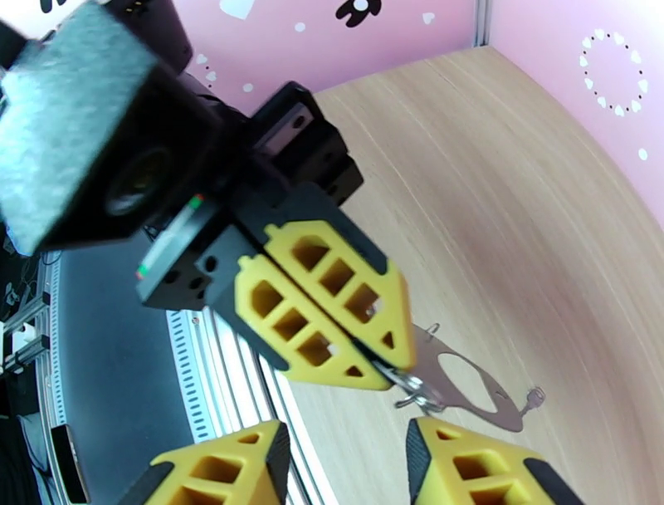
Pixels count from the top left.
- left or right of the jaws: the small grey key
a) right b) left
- a
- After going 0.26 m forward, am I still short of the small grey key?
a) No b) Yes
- a
